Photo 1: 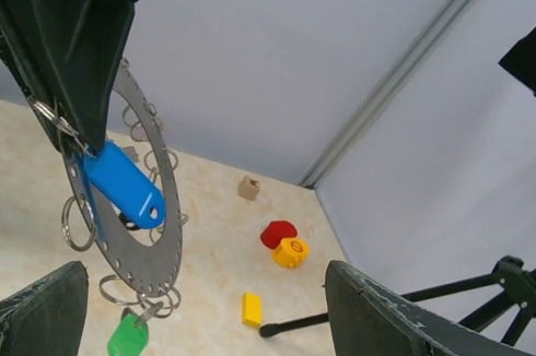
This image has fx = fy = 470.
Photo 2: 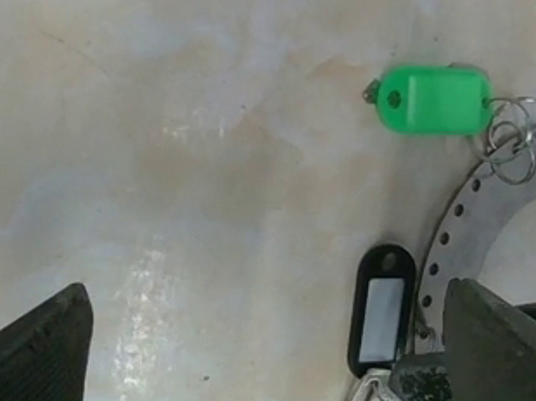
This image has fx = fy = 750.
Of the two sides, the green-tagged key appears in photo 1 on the left.
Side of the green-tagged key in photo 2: right.
